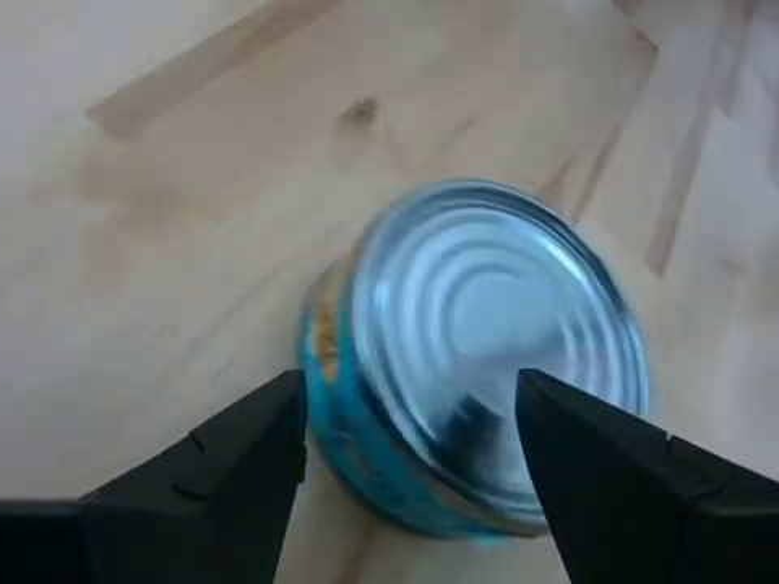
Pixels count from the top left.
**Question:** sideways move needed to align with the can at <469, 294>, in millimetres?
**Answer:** Right 13 millimetres.

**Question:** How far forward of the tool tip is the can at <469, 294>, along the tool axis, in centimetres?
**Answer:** 1.6 centimetres.

